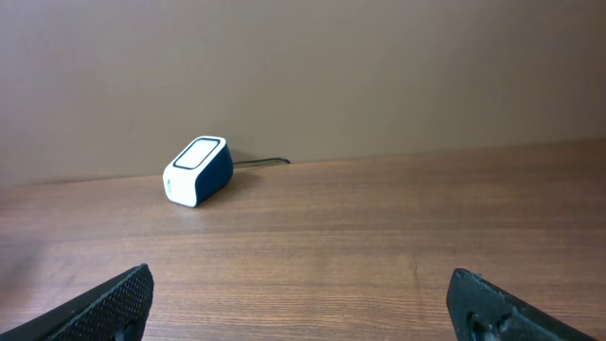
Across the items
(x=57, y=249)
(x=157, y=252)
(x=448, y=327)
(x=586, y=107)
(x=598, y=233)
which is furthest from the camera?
(x=586, y=107)

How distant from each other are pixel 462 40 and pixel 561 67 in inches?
6.63

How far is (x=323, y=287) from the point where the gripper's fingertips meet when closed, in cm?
25.8

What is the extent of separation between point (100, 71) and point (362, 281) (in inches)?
24.67

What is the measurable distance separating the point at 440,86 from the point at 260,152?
0.36 metres

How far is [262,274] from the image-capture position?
0.36 m

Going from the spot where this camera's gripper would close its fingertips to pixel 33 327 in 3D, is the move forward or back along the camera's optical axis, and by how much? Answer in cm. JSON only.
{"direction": "back", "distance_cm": 3.6}

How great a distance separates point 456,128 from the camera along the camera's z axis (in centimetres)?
56.8

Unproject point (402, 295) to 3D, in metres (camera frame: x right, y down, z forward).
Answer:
(0.104, 0.127, 0.309)

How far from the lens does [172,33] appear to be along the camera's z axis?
21.83 inches

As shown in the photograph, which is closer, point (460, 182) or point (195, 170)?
point (460, 182)

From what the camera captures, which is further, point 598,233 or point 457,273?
point 598,233

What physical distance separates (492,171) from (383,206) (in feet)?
0.66

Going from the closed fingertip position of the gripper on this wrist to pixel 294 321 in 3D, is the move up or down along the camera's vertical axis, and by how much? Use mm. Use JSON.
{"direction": "down", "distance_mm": 114}

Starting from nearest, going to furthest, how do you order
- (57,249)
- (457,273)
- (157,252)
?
(457,273)
(157,252)
(57,249)

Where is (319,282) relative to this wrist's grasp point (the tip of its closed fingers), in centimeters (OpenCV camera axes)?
(2.2, 9.1, 24.5)

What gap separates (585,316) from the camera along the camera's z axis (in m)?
0.26

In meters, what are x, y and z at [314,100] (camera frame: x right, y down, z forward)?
(0.028, -0.129, 0.579)

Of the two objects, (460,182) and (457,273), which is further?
(460,182)

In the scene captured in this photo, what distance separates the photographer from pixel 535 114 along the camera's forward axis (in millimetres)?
538

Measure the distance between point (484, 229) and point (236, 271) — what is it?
1.018 feet

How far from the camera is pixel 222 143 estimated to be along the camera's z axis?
559 millimetres

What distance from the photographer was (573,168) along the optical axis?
47.3cm

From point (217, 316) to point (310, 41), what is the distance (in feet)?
1.46

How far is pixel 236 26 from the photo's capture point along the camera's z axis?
53.5 centimetres

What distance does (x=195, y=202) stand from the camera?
52.4 cm

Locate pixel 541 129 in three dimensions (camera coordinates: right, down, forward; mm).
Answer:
(435, -72, 549)
